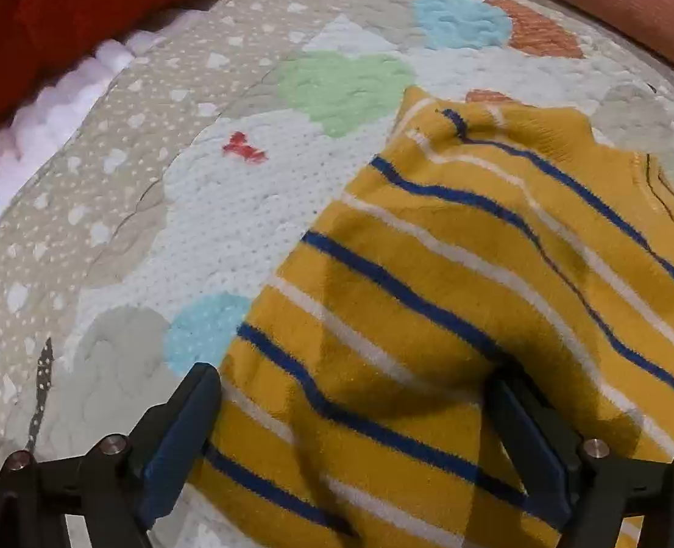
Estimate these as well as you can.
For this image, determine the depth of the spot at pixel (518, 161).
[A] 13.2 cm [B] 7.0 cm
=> [A]
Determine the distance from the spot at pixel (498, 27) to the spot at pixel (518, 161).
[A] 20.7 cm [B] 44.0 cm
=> [A]
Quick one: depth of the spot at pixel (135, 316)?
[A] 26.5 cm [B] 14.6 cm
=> [B]
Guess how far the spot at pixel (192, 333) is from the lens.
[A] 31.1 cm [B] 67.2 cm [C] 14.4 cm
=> [C]
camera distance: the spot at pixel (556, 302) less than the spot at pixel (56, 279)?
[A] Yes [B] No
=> [A]
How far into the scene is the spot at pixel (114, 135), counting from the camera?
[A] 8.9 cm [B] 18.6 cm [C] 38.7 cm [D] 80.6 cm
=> [B]
